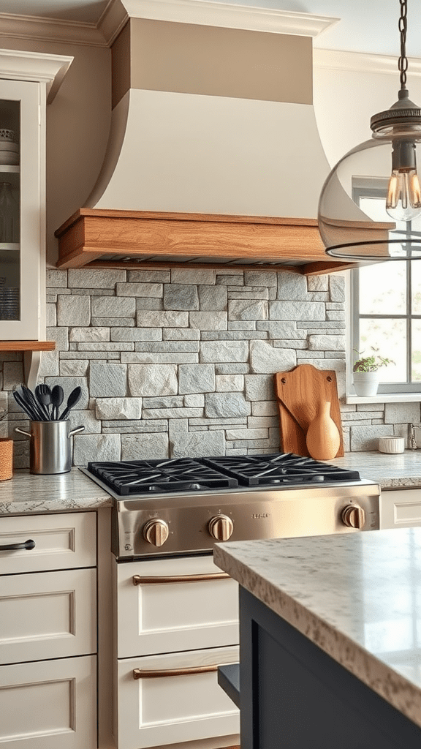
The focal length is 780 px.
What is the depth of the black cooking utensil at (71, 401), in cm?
295.3
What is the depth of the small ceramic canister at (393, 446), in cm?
343.0
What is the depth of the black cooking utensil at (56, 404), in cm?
294.5
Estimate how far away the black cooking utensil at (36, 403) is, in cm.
291.2
